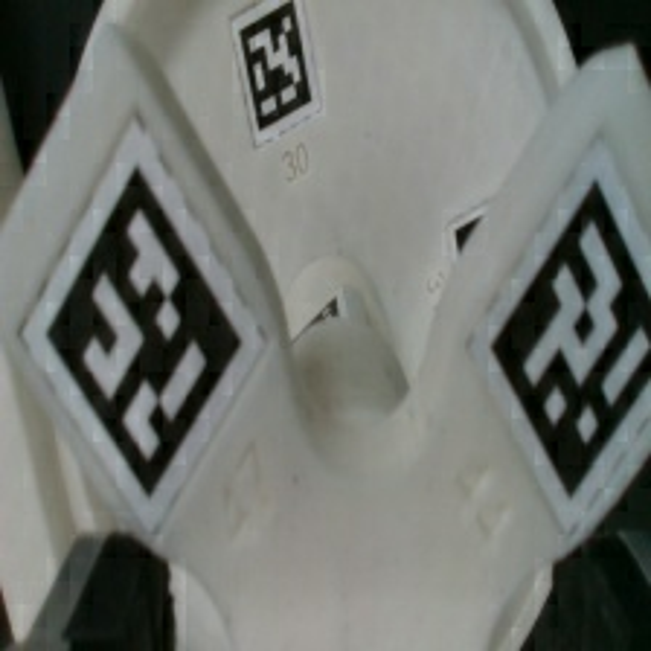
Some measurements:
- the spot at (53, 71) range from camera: 16 centimeters
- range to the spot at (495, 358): 6 centimeters
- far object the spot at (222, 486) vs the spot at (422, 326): the spot at (422, 326)
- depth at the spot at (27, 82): 16 centimeters
